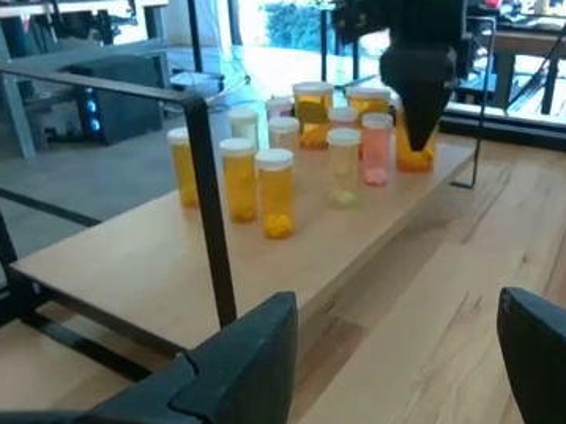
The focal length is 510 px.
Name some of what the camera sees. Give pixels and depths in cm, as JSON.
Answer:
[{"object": "medicine bottles", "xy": [268, 172], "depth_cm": 37.1}]

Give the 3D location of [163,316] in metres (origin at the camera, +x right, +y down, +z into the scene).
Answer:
(-0.068, 0.060, 0.305)

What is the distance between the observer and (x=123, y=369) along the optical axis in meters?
0.330

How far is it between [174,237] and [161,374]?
327 millimetres

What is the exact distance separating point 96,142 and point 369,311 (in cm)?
351.5

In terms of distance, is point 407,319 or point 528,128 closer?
point 407,319

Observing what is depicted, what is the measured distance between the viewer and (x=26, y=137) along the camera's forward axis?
339.5 centimetres

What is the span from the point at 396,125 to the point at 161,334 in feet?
0.998

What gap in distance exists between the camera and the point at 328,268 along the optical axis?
13.40 inches

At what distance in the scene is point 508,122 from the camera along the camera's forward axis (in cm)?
72.5

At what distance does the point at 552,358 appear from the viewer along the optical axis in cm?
7.7

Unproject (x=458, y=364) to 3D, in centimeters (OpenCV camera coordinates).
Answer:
(11.1, 9.8, 31.1)

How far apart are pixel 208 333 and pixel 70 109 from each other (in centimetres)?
378.5

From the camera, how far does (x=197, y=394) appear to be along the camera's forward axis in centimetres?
6.4

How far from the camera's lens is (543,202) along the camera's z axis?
0.515 m

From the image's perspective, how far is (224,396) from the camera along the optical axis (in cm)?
6.5

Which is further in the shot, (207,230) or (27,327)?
(27,327)

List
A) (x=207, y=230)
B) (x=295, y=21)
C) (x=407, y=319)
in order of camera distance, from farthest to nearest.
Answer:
(x=295, y=21) > (x=407, y=319) > (x=207, y=230)
